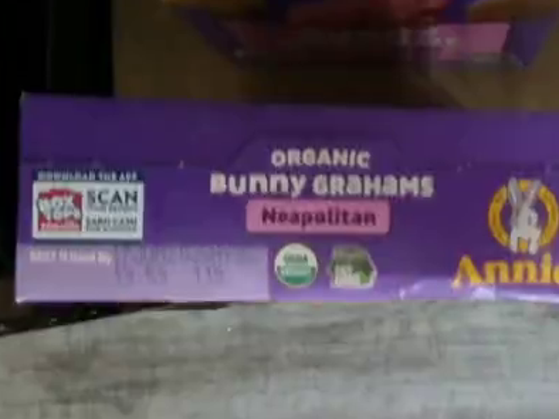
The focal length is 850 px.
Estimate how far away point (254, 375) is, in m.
0.46
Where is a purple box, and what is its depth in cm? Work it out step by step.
Pixel: (179, 202)
Opposite edges: (321, 300), (326, 108)
Size in the image = sqrt((326 - 321)**2 + (300 - 108)**2) = 192 px
Real size ~ 4.3 cm
Distance from the camera = focal length * real size / size in the image = 850 * 4.3 / 192 = 19.0 cm
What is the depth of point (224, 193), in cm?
19.1
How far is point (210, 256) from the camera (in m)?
0.19
